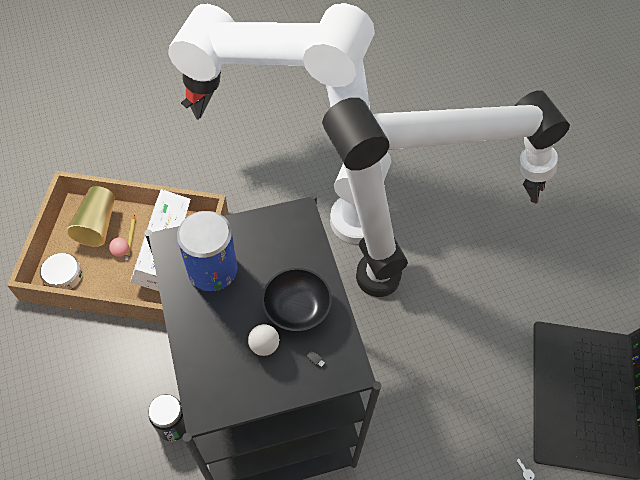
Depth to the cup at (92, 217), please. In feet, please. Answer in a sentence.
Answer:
The depth is 5.0 feet.
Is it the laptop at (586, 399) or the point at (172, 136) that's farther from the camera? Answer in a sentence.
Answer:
The point at (172, 136) lies farther out.
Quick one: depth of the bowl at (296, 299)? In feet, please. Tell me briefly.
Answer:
Roughly 3.3 feet.
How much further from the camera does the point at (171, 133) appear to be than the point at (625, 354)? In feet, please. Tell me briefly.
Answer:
Around 0.9 feet deeper.
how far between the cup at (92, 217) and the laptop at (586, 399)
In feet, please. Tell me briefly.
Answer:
Best guess: 3.6 feet.
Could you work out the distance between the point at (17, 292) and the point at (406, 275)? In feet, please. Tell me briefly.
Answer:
2.8 feet
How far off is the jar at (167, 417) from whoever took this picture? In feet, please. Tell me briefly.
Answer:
Approximately 4.3 feet.
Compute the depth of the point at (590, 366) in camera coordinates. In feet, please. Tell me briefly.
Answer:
Approximately 4.8 feet.
